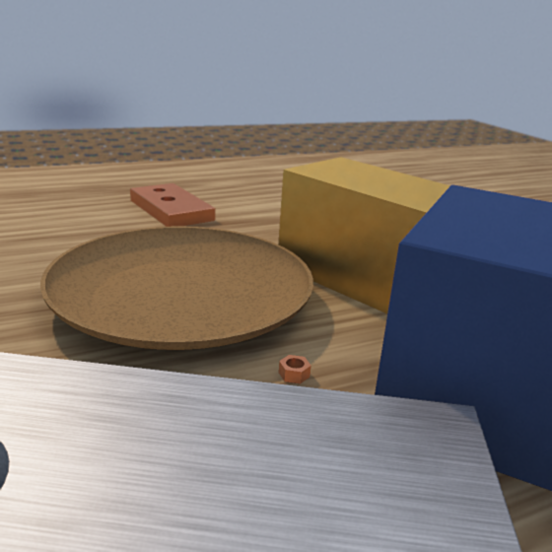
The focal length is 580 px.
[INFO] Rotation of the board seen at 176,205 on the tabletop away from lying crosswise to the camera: 55 deg
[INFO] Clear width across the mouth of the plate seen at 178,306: 5.6 in
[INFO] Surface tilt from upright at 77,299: 69 deg
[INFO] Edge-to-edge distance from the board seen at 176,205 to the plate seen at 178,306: 1.7 in
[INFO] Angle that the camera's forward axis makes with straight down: 65 deg
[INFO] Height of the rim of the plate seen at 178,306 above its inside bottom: 0.6 in
